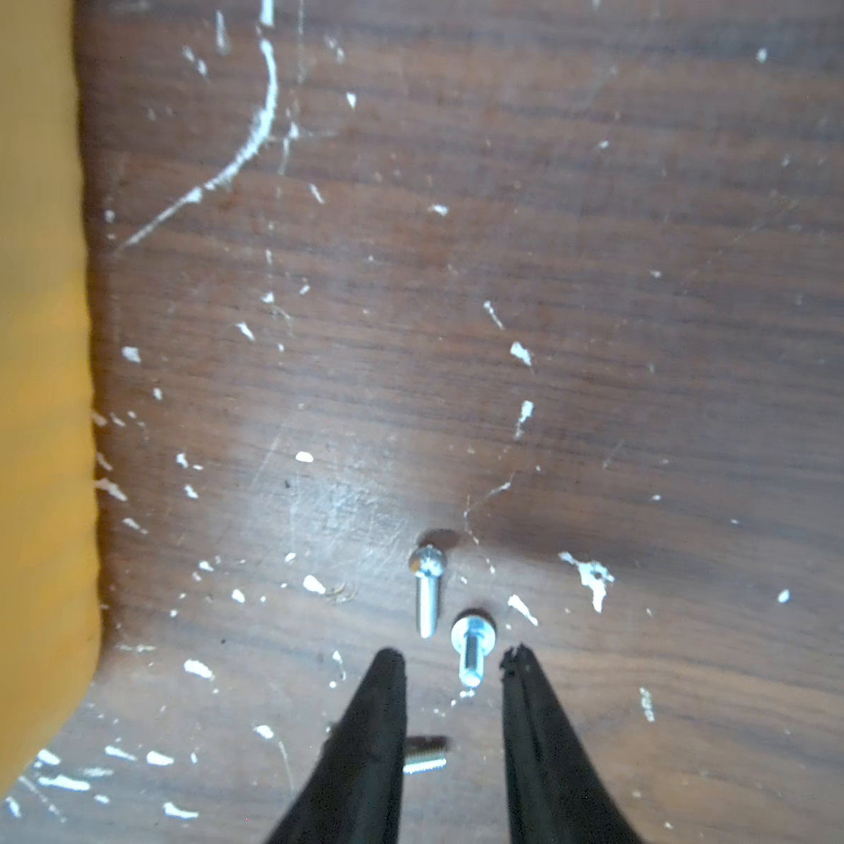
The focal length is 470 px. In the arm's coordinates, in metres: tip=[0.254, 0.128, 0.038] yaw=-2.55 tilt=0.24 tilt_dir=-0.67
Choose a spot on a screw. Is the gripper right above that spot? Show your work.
Screw: at (471, 634)
Where the gripper would land: (457, 586)
Gap right in the image ≈ 0.004 m
Gap up in the image ≈ -0.011 m
Image right, in the arm's axes = (cos(yaw), sin(yaw)) = (cos(-2.55), sin(-2.55)) = (-0.830, -0.558)
Image up, in the arm's axes = (-sin(yaw), cos(yaw)) = (0.558, -0.830)
Move = gap right * image right + gap up * image up = 0.004 * (-0.830, -0.558) + (-0.011) * (0.558, -0.830) = (-0.009, 0.007) m
New position = tip + move = (0.254, 0.128) + (-0.009, 0.007) = (0.245, 0.135) m
Length of the move = sqrt((-0.009)^2 + 0.007^2) = 0.011 m
Lined up (within 0.02 m)? 0.011 < 0.02, so yes
